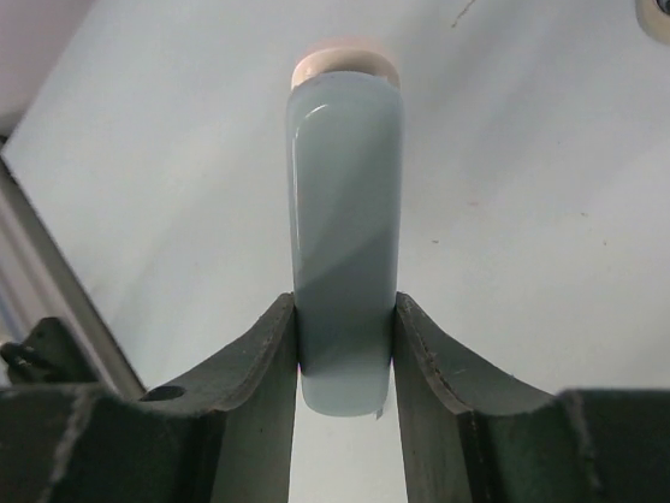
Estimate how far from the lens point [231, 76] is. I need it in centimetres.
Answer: ~31.1 centimetres.
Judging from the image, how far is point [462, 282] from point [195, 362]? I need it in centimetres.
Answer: ~18.3 centimetres.
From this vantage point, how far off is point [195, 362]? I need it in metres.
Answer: ~0.313 metres.
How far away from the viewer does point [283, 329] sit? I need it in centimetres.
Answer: ~11.1 centimetres.
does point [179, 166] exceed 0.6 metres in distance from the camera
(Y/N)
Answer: N.
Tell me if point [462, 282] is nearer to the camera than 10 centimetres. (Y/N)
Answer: N.
